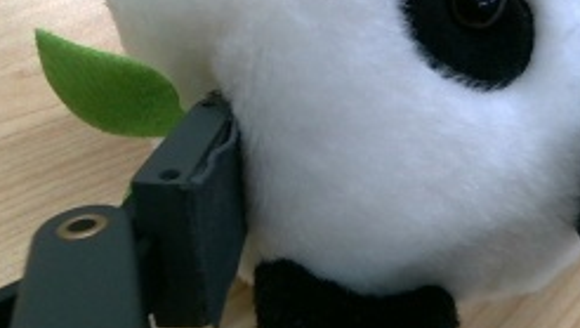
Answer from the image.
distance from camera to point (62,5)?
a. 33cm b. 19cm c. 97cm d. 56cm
b. 19cm
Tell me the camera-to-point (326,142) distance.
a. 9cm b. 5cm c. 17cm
a. 9cm
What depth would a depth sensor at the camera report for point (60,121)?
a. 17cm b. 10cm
a. 17cm
